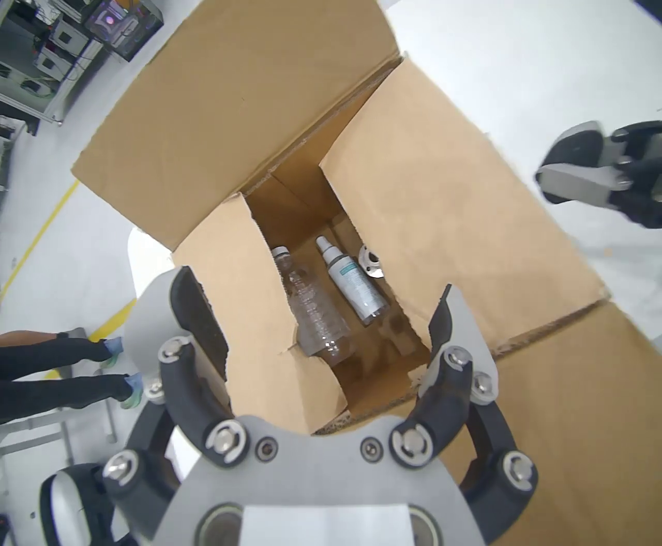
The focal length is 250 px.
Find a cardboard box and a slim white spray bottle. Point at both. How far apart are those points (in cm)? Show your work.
Cardboard box: pixel (223, 104), depth ≈ 20.2 cm
Slim white spray bottle: pixel (351, 282), depth ≈ 30.1 cm
Gap in the image plane ≈ 19.4 cm
Depth gap = 30.1 − 20.2 = 9.9 cm
Distance = √(gap in the image plane² + depth gap²) = √(19.4² + 9.9²) = 21.8 cm
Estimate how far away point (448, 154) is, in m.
0.187
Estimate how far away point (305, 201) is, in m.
0.308
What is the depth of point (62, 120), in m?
2.372
